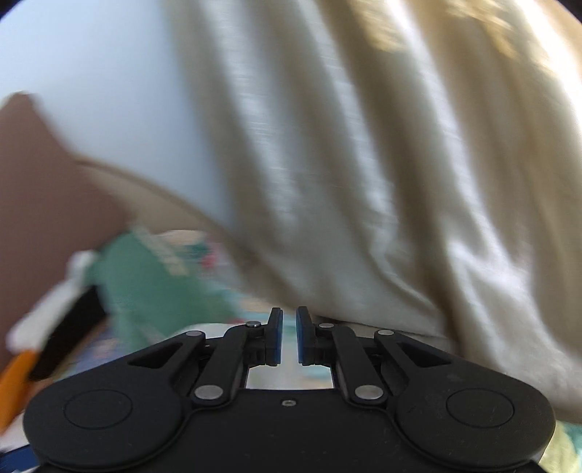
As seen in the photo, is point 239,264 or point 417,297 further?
point 239,264

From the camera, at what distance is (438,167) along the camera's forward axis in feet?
0.826

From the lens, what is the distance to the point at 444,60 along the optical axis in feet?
0.634

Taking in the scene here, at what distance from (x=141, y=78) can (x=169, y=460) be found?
780mm

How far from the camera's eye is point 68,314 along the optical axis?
294 mm

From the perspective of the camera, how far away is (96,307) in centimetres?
33.1

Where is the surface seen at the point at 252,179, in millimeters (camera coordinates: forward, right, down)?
(560, -74, -155)

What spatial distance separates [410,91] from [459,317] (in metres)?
0.303

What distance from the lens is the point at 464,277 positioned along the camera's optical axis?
282 mm

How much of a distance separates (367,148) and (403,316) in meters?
0.301

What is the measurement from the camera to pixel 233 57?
0.424 m

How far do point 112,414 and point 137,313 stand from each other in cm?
21.5

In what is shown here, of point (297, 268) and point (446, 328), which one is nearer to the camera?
point (446, 328)

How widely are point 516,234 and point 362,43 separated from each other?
314mm

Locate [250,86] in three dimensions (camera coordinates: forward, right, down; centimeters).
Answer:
(44.7, -7.0, -31.8)

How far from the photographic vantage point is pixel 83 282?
1.025 feet

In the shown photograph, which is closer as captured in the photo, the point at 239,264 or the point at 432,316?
the point at 432,316

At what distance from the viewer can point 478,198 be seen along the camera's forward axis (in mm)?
239

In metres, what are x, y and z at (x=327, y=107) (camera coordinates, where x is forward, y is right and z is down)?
(0.367, 0.061, -0.221)

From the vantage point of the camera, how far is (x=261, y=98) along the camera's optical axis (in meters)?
0.454

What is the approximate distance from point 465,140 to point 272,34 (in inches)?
14.51

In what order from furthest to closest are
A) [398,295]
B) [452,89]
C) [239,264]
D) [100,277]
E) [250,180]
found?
1. [239,264]
2. [250,180]
3. [398,295]
4. [100,277]
5. [452,89]

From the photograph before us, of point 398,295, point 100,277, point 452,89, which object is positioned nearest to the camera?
point 452,89
